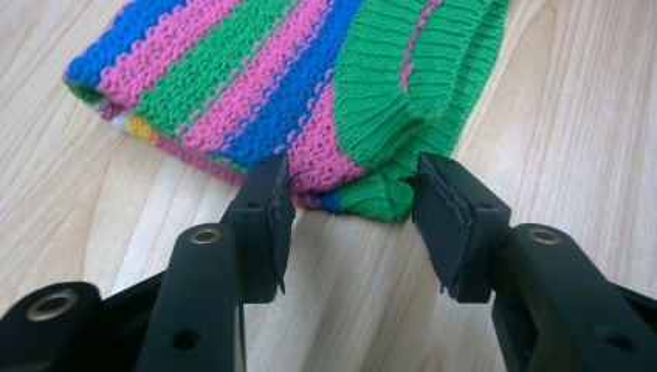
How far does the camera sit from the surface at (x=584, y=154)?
11.1 cm
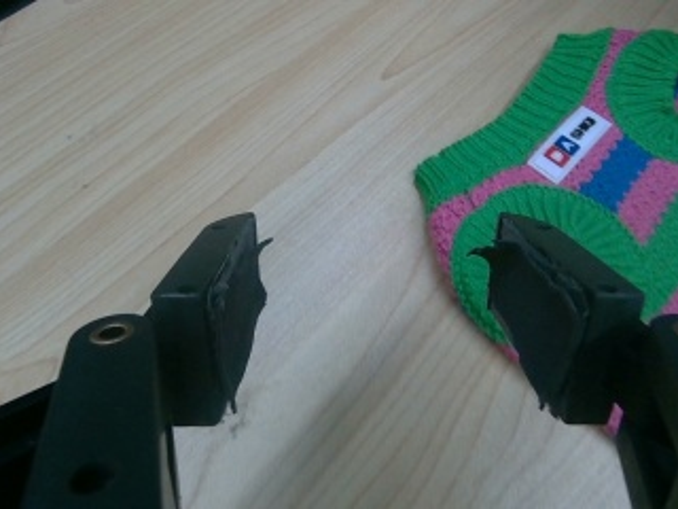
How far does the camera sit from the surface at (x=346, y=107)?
20.2 cm
